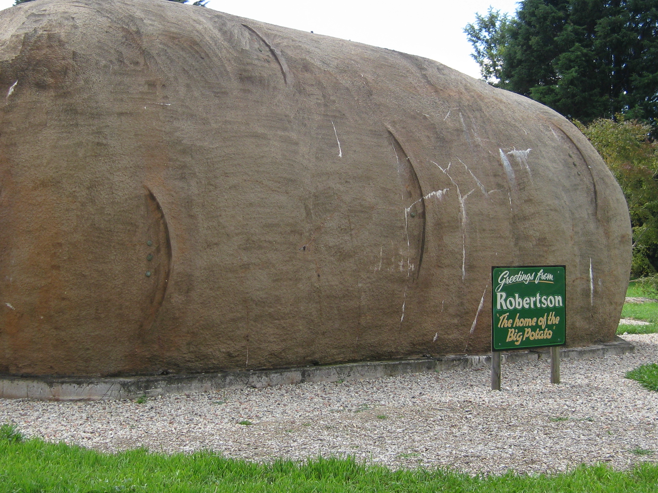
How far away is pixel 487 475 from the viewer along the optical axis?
15.0 feet

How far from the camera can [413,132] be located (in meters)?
8.48

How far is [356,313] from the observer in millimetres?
7732

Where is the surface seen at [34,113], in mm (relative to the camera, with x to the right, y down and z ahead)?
(-2457, -1112, 6478)

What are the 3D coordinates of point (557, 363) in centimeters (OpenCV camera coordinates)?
(231, 118, 803)

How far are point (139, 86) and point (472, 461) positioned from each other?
417 cm

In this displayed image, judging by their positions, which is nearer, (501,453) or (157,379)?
(501,453)

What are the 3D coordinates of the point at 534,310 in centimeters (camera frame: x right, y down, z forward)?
(208, 65, 800)

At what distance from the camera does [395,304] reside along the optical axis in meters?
8.03

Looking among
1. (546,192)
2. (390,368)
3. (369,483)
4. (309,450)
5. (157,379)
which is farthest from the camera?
(546,192)

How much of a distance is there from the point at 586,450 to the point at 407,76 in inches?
198

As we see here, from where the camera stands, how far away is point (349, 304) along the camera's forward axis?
302 inches

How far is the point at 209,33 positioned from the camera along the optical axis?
7459 millimetres

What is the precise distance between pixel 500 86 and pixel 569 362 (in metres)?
23.8

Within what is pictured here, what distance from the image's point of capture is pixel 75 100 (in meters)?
6.56

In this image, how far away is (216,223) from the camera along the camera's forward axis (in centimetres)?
690

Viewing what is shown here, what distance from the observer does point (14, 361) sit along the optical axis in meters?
6.59

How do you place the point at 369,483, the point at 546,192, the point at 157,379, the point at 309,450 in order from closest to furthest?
the point at 369,483 → the point at 309,450 → the point at 157,379 → the point at 546,192

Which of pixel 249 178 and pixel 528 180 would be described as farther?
pixel 528 180

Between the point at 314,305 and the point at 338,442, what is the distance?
7.26 ft

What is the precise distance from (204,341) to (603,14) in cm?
2454

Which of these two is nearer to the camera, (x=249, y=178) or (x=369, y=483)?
(x=369, y=483)

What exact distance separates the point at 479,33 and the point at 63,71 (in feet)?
111
